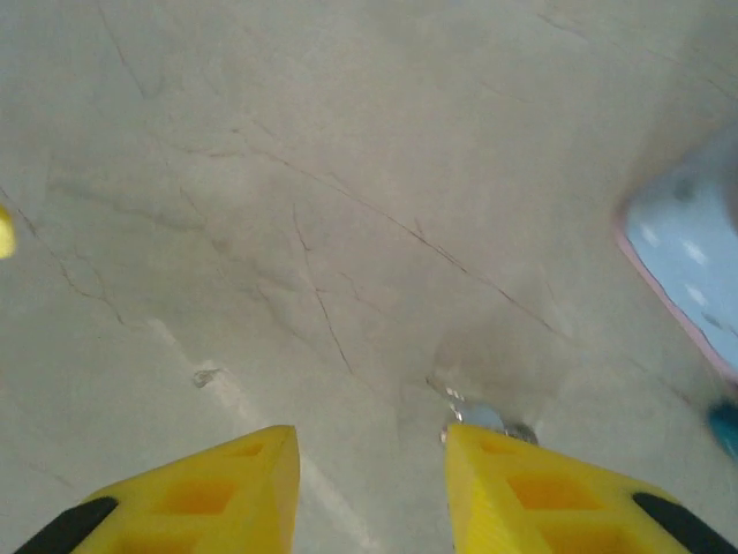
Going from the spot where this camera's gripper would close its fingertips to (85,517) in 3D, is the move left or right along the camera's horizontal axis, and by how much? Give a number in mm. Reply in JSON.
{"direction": "left", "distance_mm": 39}

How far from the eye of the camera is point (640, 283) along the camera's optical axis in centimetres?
14.1

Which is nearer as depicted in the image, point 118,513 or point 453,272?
point 118,513

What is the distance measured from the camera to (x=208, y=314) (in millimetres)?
163

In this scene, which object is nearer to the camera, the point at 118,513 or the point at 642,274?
the point at 118,513

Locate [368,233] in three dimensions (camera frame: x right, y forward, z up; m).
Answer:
(0.002, 0.154, 0.015)

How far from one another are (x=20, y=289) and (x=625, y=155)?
22.2 centimetres

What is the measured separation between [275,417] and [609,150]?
0.465 feet

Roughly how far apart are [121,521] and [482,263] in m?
0.119

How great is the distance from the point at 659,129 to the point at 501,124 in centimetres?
4.8

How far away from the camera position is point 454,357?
15.0 centimetres

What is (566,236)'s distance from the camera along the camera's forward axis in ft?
0.473

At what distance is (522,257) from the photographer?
5.75 inches

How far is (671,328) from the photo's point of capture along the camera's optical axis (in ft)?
0.458

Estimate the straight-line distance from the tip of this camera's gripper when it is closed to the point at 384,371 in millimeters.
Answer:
61

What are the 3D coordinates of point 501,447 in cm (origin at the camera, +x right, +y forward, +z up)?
(2.4, 7.9, -3.0)

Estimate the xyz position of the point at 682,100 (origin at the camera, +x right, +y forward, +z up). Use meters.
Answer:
(0.098, 0.138, 0.055)

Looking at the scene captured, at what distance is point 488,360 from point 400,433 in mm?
38

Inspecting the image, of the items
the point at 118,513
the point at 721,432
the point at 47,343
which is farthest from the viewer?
the point at 47,343

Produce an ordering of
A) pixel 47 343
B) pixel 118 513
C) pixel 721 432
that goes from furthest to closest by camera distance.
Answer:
pixel 47 343 > pixel 721 432 > pixel 118 513

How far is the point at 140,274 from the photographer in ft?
0.546

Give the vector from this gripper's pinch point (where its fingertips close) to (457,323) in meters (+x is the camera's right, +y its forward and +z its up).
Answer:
(0.029, 0.057, 0.020)

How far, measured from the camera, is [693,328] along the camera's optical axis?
0.137 meters

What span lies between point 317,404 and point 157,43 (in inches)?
5.63

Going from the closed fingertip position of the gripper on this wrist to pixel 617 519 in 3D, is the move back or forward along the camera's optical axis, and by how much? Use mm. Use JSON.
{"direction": "back", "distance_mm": 35}

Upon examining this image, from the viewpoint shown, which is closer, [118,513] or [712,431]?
[118,513]

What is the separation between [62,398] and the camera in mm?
172
